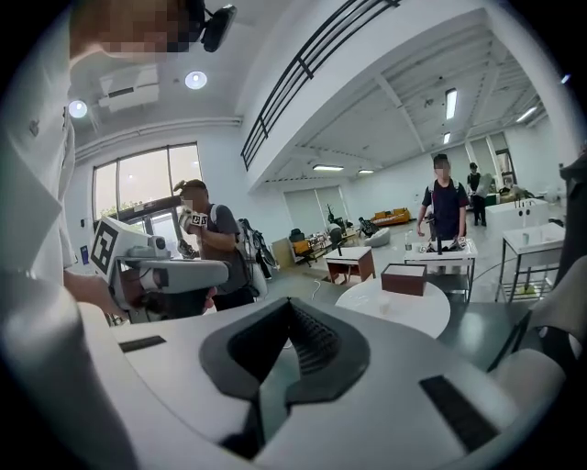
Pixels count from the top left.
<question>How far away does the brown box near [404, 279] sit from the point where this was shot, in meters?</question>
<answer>~0.496 meters</answer>
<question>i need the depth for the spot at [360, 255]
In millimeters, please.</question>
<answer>~1675 millimeters</answer>
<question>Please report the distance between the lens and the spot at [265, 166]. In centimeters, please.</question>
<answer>~273.0 centimeters</answer>
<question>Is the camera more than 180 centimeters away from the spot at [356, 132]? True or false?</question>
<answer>true</answer>
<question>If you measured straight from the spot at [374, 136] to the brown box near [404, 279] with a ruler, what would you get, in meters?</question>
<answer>~3.618 meters</answer>
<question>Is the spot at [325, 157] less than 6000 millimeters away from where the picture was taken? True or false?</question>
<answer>true</answer>
